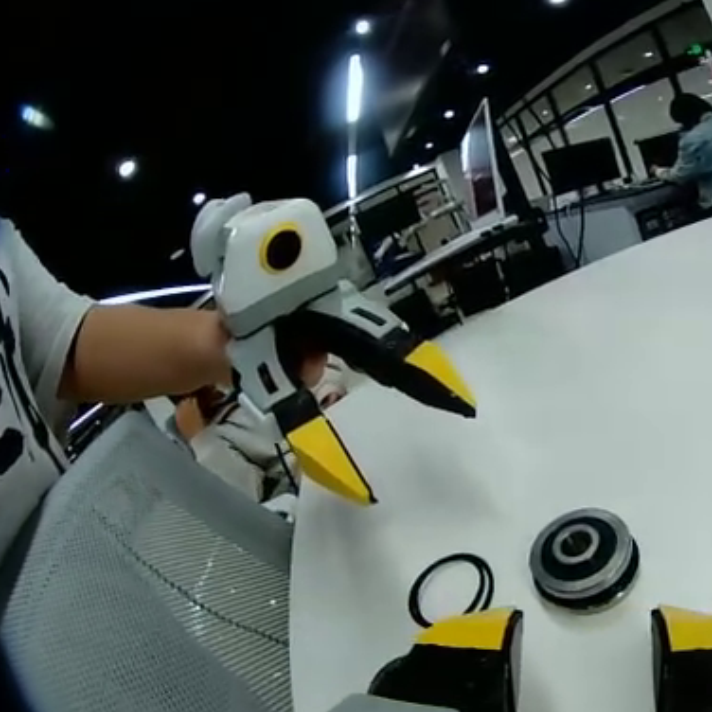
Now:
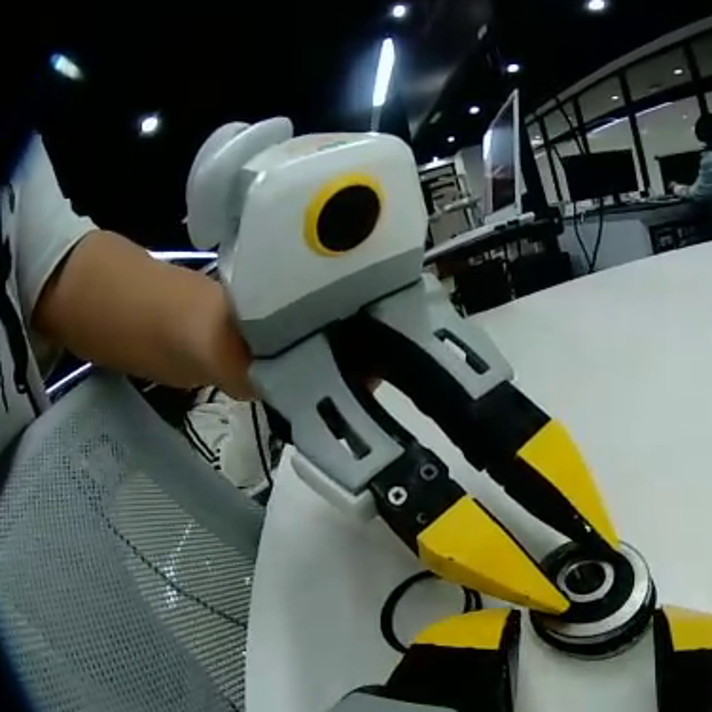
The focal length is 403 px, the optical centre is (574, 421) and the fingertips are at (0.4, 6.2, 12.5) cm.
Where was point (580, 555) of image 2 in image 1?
[571, 525]
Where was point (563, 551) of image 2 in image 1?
[557, 524]
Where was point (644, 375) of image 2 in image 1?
[630, 363]
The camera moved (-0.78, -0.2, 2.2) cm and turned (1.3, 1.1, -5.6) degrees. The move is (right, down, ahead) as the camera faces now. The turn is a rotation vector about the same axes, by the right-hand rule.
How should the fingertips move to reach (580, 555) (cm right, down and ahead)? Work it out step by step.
In image 1: (571, 525)
Lens distortion: too large to triangulate
Depth ~ 13.3 cm
Right of the camera ~ 0.2 cm
Down from the camera ~ 4.6 cm
From the fingertips = (right, down, depth) - fingertips = (0.2, 4.6, 13.3) - (0.4, 6.2, 12.5) = (-0.2, -1.6, 0.8) cm
Between the fingers? maybe
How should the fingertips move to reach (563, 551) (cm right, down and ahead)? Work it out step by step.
In image 1: (557, 524)
Lens distortion: too large to triangulate
Depth ~ 13.5 cm
Right of the camera = (x - centre x) * depth / focal length = (563 - 574) * 13.5 / 403 = -0.4 cm
Down from the camera = (y - centre y) * depth / focal length = (551 - 421) * 13.5 / 403 = 4.4 cm
From the fingertips = (right, down, depth) - fingertips = (-0.4, 4.4, 13.5) - (0.4, 6.2, 12.5) = (-0.8, -1.8, 1.0) cm
Between the fingers? maybe
